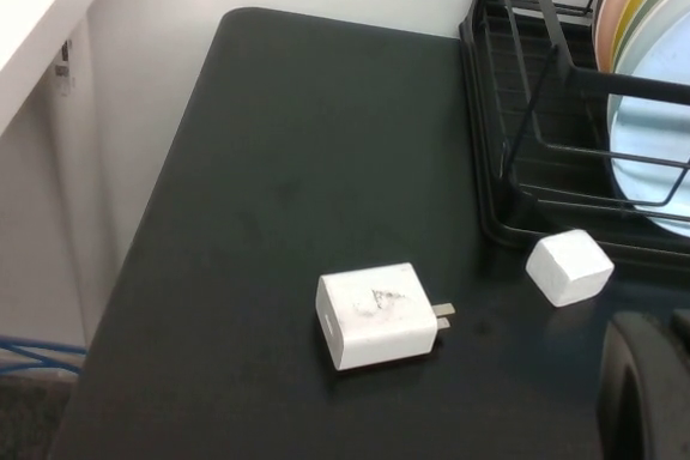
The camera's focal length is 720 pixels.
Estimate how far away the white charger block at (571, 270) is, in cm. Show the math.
Actual span ≈ 4.6 cm
Edges: (545, 237), (592, 295)
Span in pixels = √((592 - 545)² + (295 - 237)²) = 75 px
Distance from the camera = focal length · actual span / span in pixels = 720 · 4.6 / 75 = 44.2 cm
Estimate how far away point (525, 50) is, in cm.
68.4
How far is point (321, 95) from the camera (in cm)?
58.5
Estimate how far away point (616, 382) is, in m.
0.105
